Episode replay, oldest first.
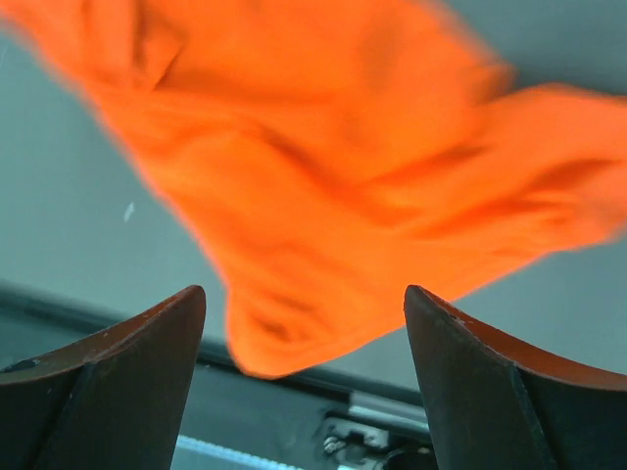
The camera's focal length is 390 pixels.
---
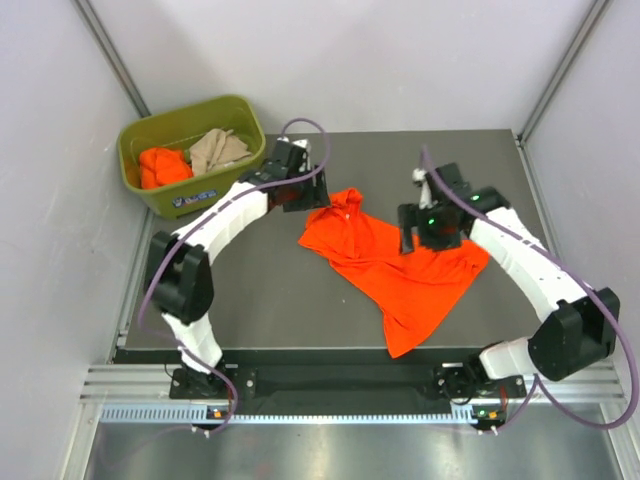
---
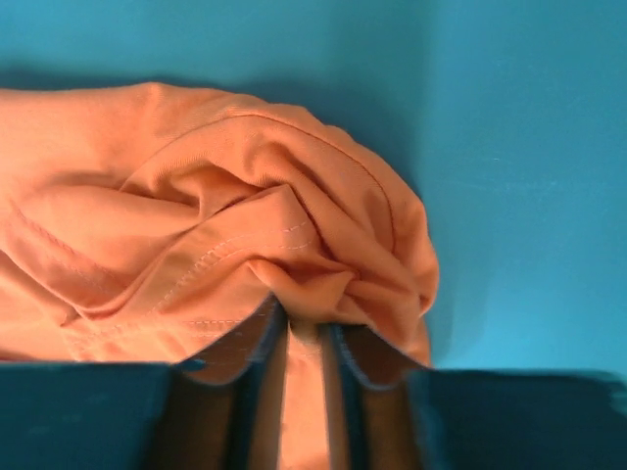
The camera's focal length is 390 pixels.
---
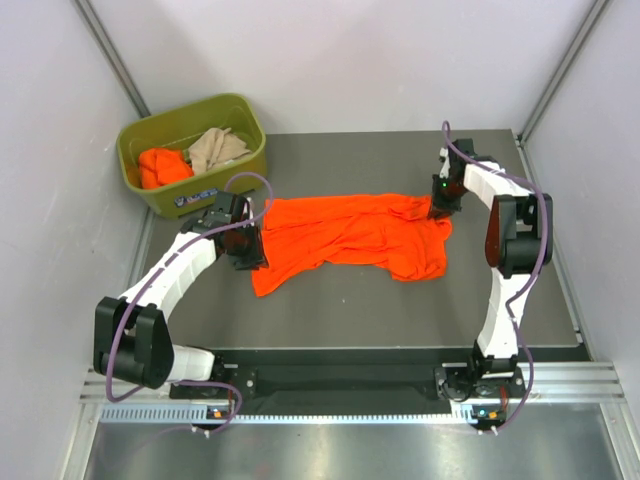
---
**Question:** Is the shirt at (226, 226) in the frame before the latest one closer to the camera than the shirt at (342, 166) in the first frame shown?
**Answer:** yes

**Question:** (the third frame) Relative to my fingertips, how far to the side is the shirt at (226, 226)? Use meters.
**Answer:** 0.025 m left

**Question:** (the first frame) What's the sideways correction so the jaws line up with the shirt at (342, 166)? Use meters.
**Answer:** 0.024 m right

